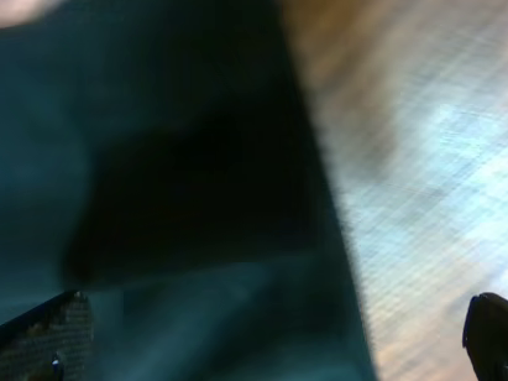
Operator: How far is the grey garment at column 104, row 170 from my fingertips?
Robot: 70 mm
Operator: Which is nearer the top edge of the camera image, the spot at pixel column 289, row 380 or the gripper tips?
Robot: the gripper tips
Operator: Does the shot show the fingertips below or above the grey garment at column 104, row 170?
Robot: below
